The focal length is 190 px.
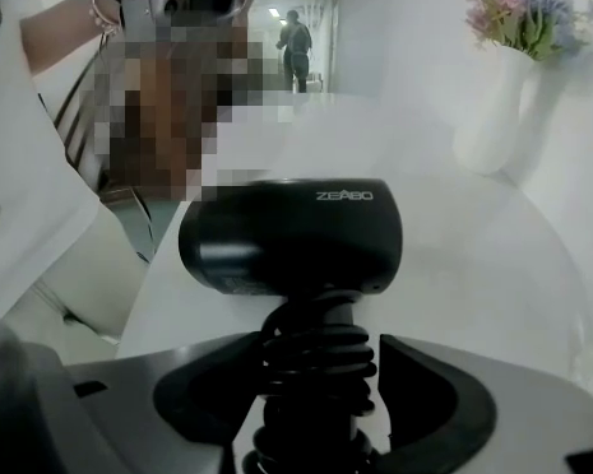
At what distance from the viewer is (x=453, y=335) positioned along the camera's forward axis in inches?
4.44

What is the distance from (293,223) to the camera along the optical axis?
0.344 ft

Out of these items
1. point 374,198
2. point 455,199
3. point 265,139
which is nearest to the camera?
point 374,198

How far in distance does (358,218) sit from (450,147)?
0.399m

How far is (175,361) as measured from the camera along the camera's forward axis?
2.58 inches

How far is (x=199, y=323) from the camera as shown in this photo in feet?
0.464

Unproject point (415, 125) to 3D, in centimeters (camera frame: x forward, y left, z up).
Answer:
(38.6, -28.3, 28.2)

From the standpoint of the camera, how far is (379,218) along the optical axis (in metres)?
0.098

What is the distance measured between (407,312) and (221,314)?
149 mm

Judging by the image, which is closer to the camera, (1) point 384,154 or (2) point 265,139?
(1) point 384,154

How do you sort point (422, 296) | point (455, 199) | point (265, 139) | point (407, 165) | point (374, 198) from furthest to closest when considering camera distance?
point (265, 139), point (407, 165), point (455, 199), point (422, 296), point (374, 198)

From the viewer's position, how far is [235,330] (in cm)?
13.7

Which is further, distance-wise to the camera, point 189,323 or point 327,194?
point 189,323

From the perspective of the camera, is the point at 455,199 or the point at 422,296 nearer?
the point at 422,296

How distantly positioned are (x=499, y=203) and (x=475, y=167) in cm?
9.4

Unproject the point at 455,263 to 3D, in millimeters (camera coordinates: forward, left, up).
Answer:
(148, -154, -24)

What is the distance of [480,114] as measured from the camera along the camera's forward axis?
8.04 inches

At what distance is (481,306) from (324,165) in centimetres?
26.1

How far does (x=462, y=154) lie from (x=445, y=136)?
0.127 meters

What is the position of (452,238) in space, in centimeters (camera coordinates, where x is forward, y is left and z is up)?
(16.6, -16.4, 0.0)

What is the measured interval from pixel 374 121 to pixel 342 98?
250mm

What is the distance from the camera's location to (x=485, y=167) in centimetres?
23.8

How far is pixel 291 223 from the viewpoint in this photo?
10.5 cm
